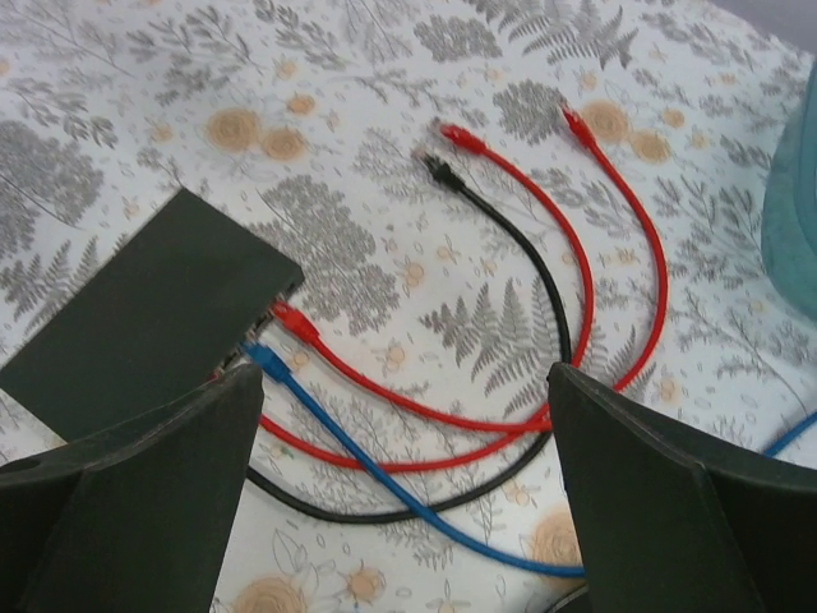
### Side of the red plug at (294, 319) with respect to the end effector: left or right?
left

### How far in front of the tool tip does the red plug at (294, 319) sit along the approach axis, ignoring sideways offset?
11.5 centimetres

